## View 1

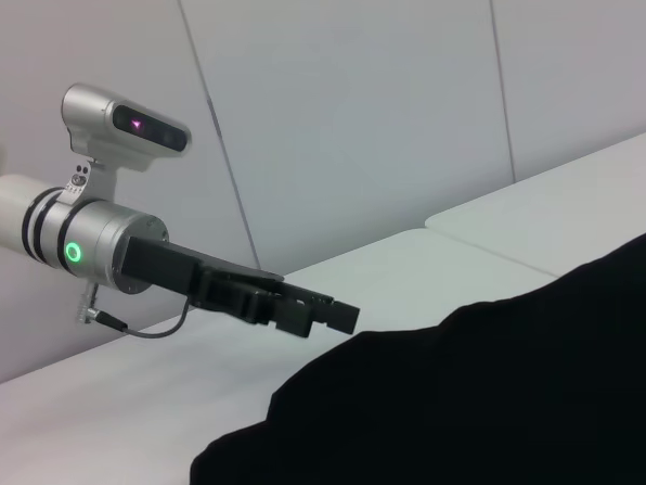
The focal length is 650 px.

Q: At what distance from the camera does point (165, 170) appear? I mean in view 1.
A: roughly 79.2 centimeters
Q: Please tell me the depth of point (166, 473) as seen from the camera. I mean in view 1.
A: roughly 49.0 centimeters
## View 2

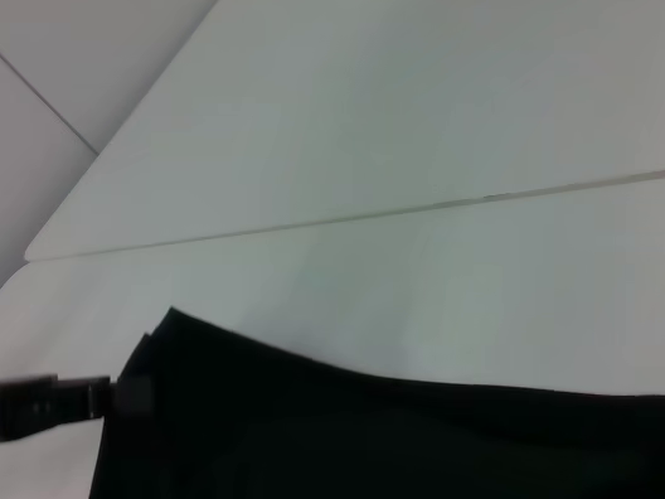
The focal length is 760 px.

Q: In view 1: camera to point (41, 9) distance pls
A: roughly 70.2 centimeters
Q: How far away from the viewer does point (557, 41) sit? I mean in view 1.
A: roughly 89.6 centimeters
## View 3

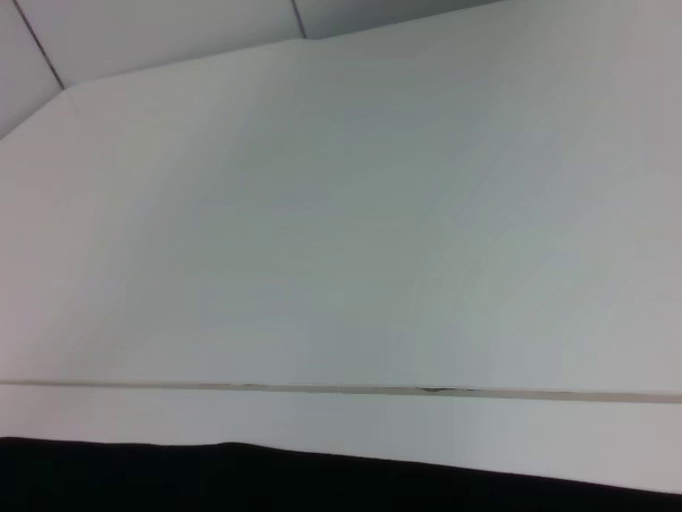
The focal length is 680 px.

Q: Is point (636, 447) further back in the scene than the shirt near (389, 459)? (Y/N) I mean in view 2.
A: N
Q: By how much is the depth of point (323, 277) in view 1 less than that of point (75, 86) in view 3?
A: 26.2 centimeters
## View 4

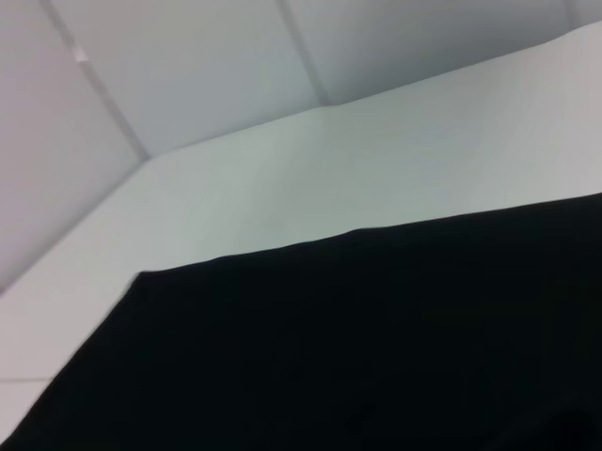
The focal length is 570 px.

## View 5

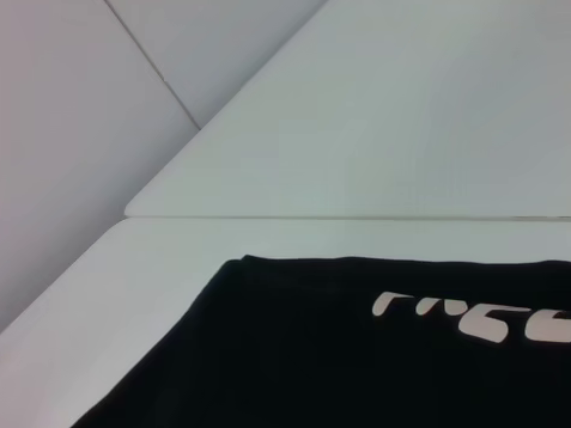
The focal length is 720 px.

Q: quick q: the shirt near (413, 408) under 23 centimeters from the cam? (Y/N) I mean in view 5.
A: N
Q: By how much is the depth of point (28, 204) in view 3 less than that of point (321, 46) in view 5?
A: 23.6 centimeters
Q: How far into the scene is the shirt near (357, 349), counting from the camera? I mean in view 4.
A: roughly 40.3 centimeters
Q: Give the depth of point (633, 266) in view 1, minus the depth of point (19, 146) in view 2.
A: -27.0 centimeters
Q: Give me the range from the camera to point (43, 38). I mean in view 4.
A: roughly 93.4 centimeters
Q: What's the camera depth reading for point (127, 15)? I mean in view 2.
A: roughly 96.1 centimeters
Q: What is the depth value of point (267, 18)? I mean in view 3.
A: roughly 87.5 centimeters
